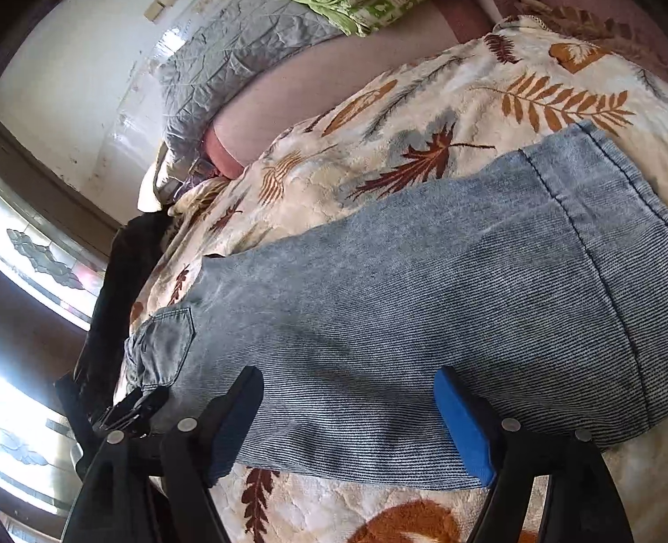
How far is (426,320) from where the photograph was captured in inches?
5.08

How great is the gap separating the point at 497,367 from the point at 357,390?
0.069 m

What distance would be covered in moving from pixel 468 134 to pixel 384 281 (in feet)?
0.515

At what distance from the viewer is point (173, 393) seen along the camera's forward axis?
0.821ft

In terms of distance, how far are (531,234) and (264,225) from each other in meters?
0.307

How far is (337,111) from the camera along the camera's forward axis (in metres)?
0.469

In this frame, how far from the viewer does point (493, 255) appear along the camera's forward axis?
11.8 cm

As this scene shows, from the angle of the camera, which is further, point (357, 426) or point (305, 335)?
point (305, 335)

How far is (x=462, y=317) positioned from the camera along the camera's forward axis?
11.6 cm

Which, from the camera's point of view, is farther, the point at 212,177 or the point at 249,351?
the point at 212,177

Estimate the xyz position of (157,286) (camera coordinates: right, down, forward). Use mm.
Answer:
(-398, 25, 526)

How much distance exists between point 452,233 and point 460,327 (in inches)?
2.32

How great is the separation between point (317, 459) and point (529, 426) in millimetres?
96

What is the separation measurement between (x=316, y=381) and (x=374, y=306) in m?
0.055

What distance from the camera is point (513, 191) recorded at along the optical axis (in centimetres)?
13.4

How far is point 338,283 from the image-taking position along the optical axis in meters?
0.185

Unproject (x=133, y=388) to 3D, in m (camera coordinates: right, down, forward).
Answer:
(-0.334, 0.180, 0.332)

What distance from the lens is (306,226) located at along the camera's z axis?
27.0cm

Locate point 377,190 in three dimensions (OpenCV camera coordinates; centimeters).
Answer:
(3.8, -7.2, 23.3)

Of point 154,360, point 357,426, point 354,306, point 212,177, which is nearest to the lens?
point 357,426

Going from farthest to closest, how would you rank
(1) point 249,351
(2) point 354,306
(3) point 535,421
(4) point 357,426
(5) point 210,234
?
(5) point 210,234 → (1) point 249,351 → (2) point 354,306 → (4) point 357,426 → (3) point 535,421

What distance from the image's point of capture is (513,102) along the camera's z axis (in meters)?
0.187

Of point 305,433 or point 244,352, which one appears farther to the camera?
point 244,352
